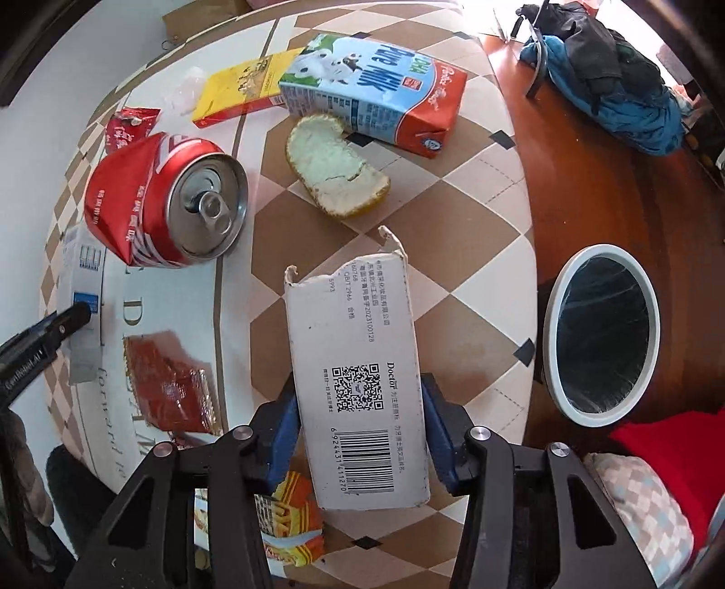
Question: Please give distance of the spot at (x=404, y=129) from the spot at (x=543, y=388). I need it in m. Digits only.
Answer: 0.604

Question: Is the spot at (x=321, y=449) set back farther from the camera than the spot at (x=543, y=388)? Yes or no?
Answer: no

Question: Can you tell how far the spot at (x=219, y=226) is from the camera, in m? Digits only.
Answer: 0.121

Question: What's the distance to the spot at (x=404, y=129) from the camera position, in m? Digits only.
Answer: 0.106

Question: If you measured straight from the spot at (x=195, y=296) to the spot at (x=321, y=449) with a ruler, what would you get, in m? Digits only.
Answer: 0.102

